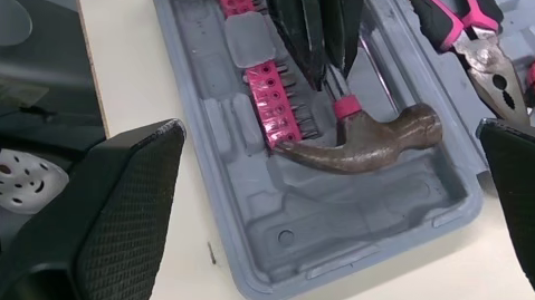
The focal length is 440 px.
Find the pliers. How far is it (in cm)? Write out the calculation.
Pixel: (469, 34)
Edge pixels: (433, 47), (499, 9)
Size in the image = √((499 − 433)² + (47 − 9)²) = 76 px
Actual size ≈ 4.4 cm
Distance = focal length × actual size ÷ size in the image = 440 × 4.4 ÷ 76 = 25.5 cm
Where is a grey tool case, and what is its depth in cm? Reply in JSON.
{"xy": [301, 229], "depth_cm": 20.2}
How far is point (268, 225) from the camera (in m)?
0.202
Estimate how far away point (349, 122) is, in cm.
18.7
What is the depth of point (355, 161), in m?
0.180
